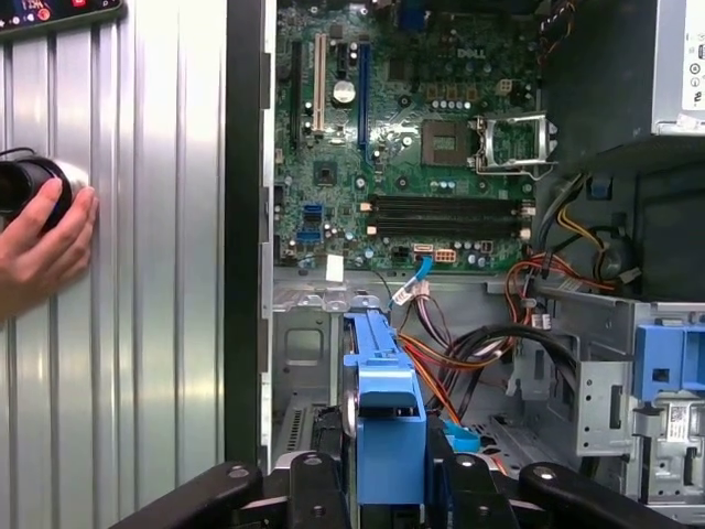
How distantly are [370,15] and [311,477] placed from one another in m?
0.412

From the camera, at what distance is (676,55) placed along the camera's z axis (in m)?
0.266

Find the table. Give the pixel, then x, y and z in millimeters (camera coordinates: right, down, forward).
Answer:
[165, 219], at (-179, -48, 417)

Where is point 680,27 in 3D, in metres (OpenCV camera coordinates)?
(0.201, -0.149, 0.265)

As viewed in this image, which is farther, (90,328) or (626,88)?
(90,328)

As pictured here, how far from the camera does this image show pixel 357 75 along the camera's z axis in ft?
1.315

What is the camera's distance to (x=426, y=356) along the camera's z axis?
0.358 metres

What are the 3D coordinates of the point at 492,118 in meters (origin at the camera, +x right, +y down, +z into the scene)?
(0.129, -0.139, 0.399)

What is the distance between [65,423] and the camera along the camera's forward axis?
0.419 meters

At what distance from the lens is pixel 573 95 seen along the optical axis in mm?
360

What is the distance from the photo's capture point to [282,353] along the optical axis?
425mm

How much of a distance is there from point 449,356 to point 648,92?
228 mm

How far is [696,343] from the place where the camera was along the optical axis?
0.875 ft

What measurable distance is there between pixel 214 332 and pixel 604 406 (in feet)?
1.082

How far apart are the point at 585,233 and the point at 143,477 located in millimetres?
471

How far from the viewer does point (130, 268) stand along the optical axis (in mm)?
417

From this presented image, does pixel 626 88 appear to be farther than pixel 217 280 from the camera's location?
No

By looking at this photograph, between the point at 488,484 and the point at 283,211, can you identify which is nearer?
the point at 488,484
